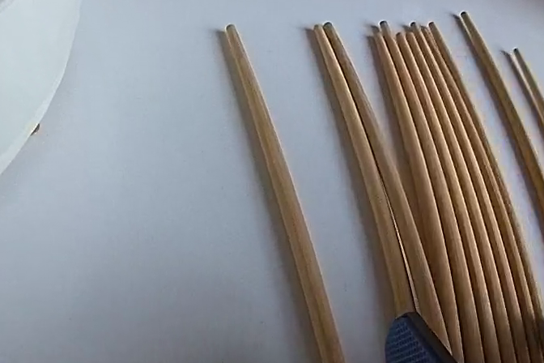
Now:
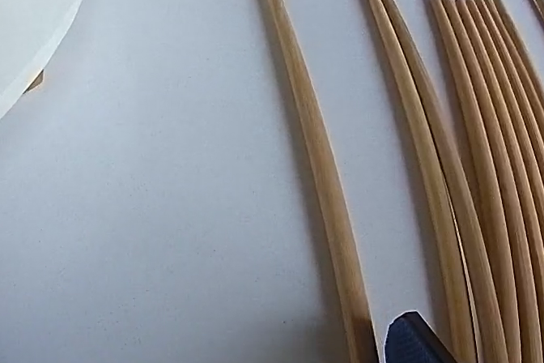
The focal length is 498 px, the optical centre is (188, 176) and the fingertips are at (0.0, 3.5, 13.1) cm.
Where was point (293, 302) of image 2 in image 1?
[266, 316]
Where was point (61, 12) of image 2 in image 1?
[55, 74]
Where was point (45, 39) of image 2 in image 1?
[43, 97]
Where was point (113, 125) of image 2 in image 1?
[102, 168]
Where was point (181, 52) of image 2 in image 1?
[157, 100]
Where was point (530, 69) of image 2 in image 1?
[463, 91]
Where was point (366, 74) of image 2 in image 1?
[318, 111]
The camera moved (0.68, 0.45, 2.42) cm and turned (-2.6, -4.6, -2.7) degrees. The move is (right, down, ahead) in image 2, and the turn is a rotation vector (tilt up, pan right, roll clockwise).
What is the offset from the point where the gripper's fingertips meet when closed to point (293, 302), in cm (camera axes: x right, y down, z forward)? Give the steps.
In image 1: (266, 316)
Lens distortion: small
Without the rotation = (266, 316) rotated by (2.6, 4.6, 2.7) degrees = (300, 298)
Shift in x = 300 − 293 = 7 px, too small to triangulate
Estimated depth ≈ 12.3 cm
Right of the camera = (x − centre x) × depth / focal length = (293 − 188) × 12.3 / 498 = 2.6 cm
Down from the camera = (y − centre y) × depth / focal length = (302 − 176) × 12.3 / 498 = 3.1 cm
From the fingertips = (right, down, depth) − fingertips = (2.6, 3.1, 12.3) − (0.0, 3.5, 13.1) = (2.6, -0.4, -0.8) cm
Between the fingers? maybe
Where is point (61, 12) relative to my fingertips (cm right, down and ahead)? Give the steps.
In image 1: (55, 74)
Lens distortion: noticeable, but triangulation still works here
Without the rotation = (55, 74) rotated by (2.6, 4.6, 2.7) degrees = (101, 47)
Shift in x = 101 − 61 = 40 px
Pixels from centre = 101 − 188 = -87 px
Depth = (focal length × move right − pixels from centre × move ahead) / shift = (498 × 0.68 − (-87) × 2.42) / 40 = (338.64 − (-210.54)) / 40 = 549.18 / 40 = 13.7 cm
Right of the camera ≈ -3.8 cm
Down from the camera ≈ -4.8 cm
From the fingertips = (right, down, depth) − fingertips = (-3.8, -4.8, 13.7) − (0.0, 3.5, 13.1) = (-3.8, -8.3, 0.6) cm
Between the fingers? no
